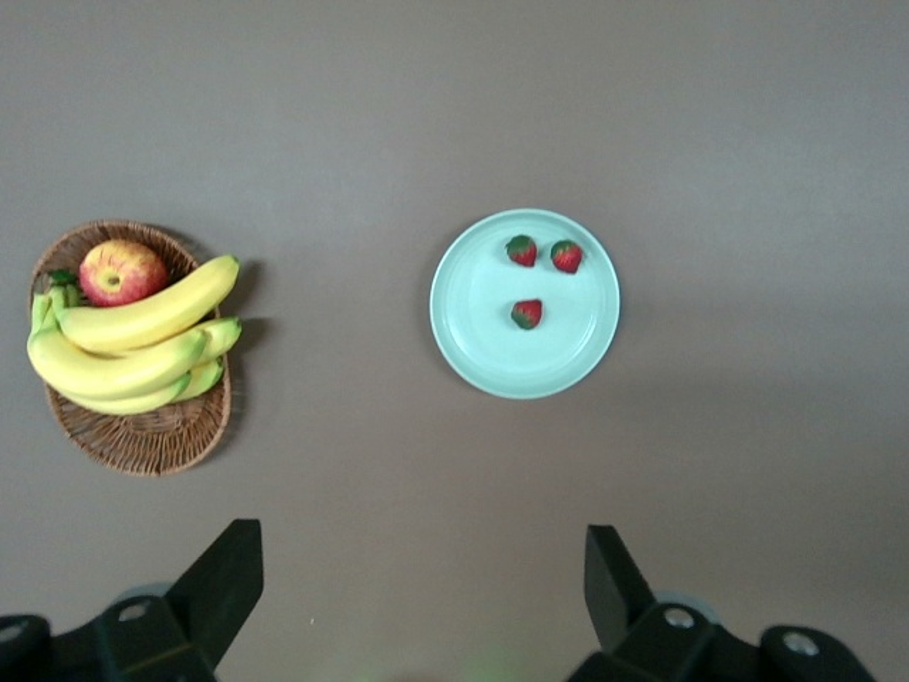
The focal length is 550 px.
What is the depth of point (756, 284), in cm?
59.8
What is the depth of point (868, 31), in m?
0.550
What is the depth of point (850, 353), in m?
0.611
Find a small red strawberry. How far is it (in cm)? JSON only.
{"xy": [526, 311], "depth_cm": 57.3}
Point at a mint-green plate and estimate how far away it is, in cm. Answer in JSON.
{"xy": [509, 361], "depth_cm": 61.1}
